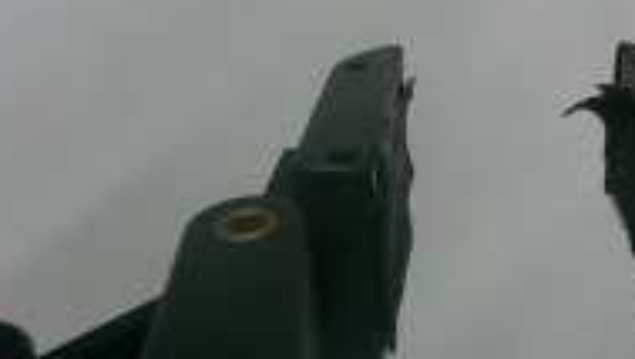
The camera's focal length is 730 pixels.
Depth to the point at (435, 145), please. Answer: 193 mm.
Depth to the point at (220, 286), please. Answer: 71 mm.
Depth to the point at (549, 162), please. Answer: 193 mm.
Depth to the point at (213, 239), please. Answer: 78 mm.
